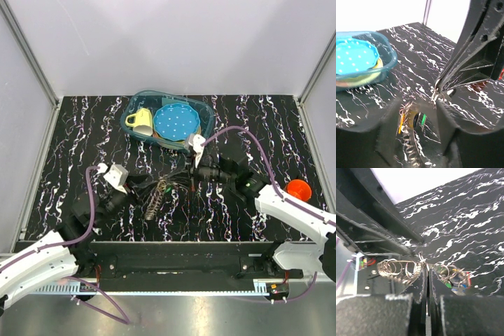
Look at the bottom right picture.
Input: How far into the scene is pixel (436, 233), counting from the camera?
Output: That's 476 millimetres.
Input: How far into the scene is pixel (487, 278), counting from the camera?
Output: That's 342 millimetres.
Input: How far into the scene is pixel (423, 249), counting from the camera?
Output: That's 461 millimetres.
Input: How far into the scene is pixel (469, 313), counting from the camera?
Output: That's 32 millimetres.
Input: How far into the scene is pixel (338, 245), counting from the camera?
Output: That's 625 millimetres.
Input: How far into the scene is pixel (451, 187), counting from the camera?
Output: That's 580 millimetres.
